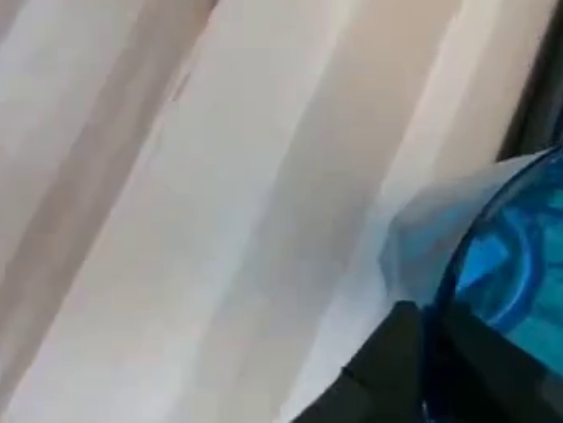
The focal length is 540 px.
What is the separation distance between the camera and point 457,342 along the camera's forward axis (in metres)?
0.080

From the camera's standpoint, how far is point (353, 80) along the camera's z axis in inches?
8.44

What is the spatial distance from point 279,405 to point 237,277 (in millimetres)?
53

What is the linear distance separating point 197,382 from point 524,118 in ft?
0.632

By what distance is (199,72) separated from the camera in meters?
0.189

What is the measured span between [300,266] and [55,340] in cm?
8.4

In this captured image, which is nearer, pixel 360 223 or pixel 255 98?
pixel 255 98

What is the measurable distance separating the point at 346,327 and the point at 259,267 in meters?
0.047

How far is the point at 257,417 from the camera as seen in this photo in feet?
0.660

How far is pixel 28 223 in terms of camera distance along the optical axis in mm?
169

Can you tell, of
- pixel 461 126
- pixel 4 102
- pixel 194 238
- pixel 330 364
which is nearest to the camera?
pixel 4 102

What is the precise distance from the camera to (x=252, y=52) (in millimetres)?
196

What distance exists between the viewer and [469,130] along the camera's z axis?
0.243 m

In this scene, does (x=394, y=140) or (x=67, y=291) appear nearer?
(x=67, y=291)

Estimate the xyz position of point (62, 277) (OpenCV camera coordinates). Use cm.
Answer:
(-6.4, 2.0, 17.3)

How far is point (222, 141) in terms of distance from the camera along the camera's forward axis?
0.193m

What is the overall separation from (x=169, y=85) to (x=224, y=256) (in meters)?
0.059

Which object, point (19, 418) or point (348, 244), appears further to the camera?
point (348, 244)

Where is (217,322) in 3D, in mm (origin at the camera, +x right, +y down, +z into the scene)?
(-21, 39, 194)

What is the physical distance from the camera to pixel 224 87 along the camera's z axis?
0.192m

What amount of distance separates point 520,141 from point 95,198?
0.189 meters

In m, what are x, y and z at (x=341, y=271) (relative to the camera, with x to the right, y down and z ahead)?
(0.025, 0.024, 0.215)

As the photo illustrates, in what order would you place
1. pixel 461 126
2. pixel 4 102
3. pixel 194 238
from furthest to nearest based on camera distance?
1. pixel 461 126
2. pixel 194 238
3. pixel 4 102
